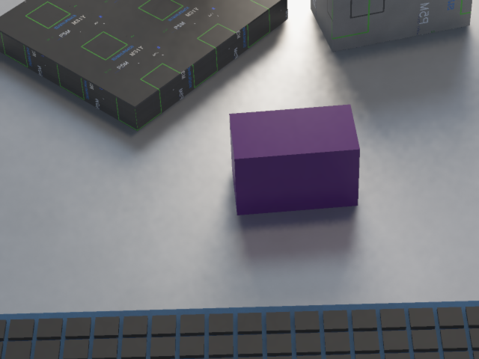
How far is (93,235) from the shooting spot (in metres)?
1.005

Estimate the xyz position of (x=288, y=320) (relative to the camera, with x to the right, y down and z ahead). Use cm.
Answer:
(3.2, 9.4, 91.8)

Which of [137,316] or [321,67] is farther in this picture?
[321,67]

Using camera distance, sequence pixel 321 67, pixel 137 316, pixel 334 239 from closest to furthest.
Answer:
pixel 137 316
pixel 334 239
pixel 321 67

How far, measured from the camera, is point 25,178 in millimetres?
1052

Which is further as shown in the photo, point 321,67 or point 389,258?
point 321,67

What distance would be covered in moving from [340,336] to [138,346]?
0.435 ft

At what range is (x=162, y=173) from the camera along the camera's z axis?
3.447 feet

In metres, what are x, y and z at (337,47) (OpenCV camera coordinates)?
(0.082, -0.109, 1.148)

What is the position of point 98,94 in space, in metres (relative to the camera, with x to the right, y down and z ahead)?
(-0.112, -0.067, 1.094)

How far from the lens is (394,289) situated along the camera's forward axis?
3.142 ft

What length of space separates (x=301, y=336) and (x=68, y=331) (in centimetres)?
15.5

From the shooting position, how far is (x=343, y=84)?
1120 millimetres

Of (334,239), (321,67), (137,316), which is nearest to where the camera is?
(137,316)

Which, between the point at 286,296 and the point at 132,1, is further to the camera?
the point at 132,1

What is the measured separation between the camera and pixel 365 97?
1107 mm

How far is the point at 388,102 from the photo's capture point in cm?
110.2

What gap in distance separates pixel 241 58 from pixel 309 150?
19.2cm

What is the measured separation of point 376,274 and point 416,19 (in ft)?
0.899

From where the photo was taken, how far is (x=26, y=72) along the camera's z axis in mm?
1144

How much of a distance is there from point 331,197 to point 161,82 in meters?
0.175

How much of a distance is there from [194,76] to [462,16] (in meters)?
0.234

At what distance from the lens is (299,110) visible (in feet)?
3.321
